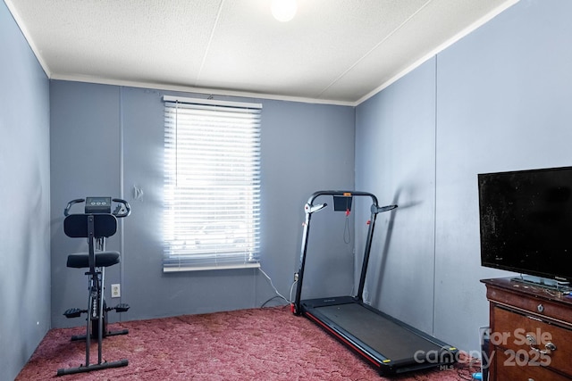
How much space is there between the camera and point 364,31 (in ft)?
8.20

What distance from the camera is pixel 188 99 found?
11.7 feet

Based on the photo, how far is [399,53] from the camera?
2879 millimetres

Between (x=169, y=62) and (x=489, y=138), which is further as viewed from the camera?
(x=169, y=62)

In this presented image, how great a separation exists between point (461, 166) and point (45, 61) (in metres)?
3.54

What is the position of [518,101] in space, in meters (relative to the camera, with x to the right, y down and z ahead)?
(1.45, -0.56, 2.14)

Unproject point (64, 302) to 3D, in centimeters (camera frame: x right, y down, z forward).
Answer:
(-207, 104, 321)

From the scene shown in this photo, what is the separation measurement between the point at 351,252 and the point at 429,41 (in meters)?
2.40

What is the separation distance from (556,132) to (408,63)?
1474 millimetres

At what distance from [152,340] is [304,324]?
136 centimetres

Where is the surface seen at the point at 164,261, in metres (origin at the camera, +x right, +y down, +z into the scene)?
(-1.24, 0.73, 3.50)

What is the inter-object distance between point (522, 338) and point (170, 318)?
118 inches

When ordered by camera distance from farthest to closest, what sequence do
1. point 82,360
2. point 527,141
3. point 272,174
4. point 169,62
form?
point 272,174, point 169,62, point 82,360, point 527,141

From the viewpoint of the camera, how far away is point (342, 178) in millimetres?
4125

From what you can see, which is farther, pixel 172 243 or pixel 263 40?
pixel 172 243

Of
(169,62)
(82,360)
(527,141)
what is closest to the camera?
(527,141)

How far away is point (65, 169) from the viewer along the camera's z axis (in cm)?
325

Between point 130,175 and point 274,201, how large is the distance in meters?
1.51

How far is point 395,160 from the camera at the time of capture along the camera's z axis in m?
3.38

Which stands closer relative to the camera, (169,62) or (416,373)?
(416,373)

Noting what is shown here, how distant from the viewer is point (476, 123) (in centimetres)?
244

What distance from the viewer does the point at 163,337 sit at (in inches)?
118

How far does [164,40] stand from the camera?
263 centimetres
